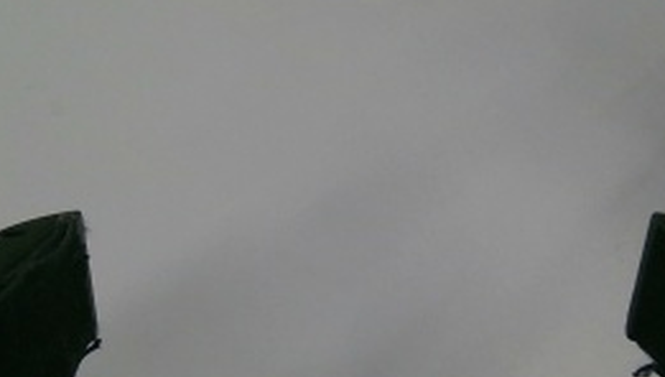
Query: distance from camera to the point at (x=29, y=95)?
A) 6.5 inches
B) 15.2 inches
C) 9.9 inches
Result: C)
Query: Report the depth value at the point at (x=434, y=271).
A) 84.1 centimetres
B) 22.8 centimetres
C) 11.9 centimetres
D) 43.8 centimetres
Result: B)
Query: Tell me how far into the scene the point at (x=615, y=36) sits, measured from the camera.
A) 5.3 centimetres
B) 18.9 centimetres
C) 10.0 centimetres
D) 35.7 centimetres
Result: D)
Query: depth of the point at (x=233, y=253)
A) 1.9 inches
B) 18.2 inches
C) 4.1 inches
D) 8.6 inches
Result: D)
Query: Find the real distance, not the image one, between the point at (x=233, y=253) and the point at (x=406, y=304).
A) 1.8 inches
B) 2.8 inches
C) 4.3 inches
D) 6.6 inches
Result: B)
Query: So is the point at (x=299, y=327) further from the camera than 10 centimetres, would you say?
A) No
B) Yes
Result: B)
